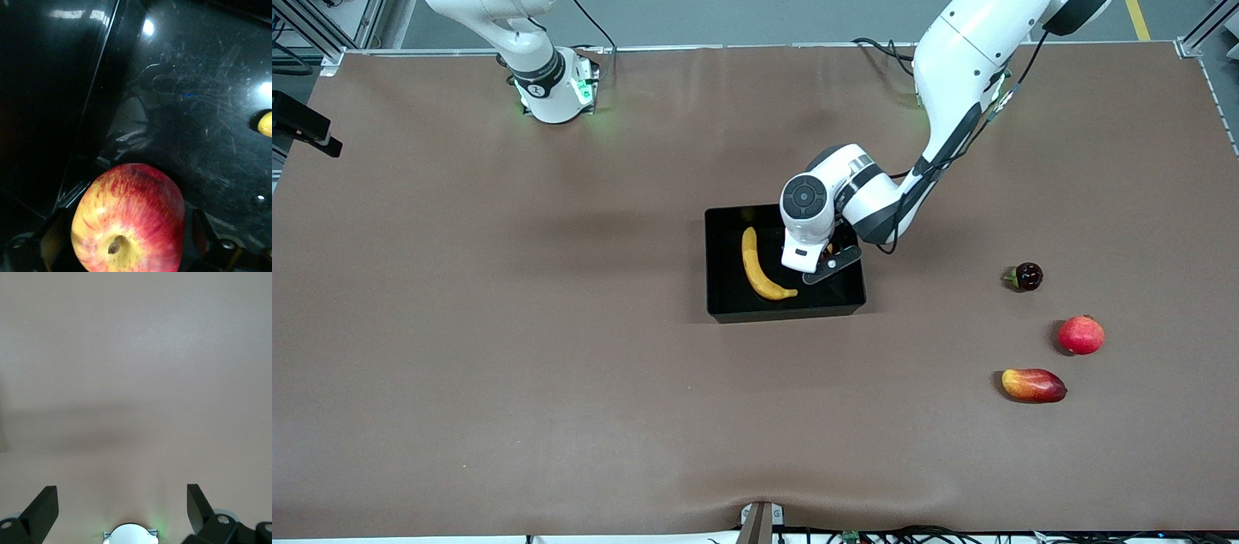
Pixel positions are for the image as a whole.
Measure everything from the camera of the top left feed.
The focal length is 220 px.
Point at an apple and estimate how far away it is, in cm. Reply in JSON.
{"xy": [128, 223], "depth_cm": 11.1}
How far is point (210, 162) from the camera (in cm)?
16.0
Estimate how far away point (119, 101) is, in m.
0.165
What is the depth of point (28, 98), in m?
0.117
